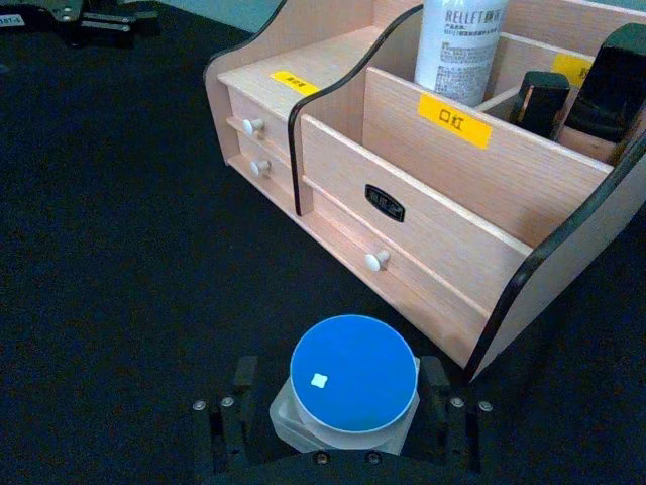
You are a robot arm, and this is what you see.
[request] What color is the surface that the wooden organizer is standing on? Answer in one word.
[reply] Black
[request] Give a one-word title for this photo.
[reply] Organizer
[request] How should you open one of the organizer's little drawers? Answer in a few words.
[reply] Pull its white knob gently
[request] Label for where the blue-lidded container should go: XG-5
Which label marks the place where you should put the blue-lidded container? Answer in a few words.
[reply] The label XG-5
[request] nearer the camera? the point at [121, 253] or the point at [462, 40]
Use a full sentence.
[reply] Of the two, the point at [121, 253] and the point at [462, 40], the one nearest the camera is the point at [462, 40].
